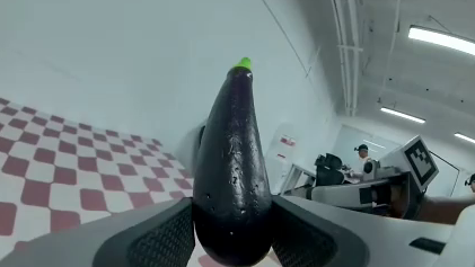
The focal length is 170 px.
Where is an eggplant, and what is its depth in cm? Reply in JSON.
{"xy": [230, 190], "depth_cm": 9.5}
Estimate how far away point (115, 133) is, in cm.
78.7
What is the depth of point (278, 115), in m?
2.020
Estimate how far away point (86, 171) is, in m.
0.398
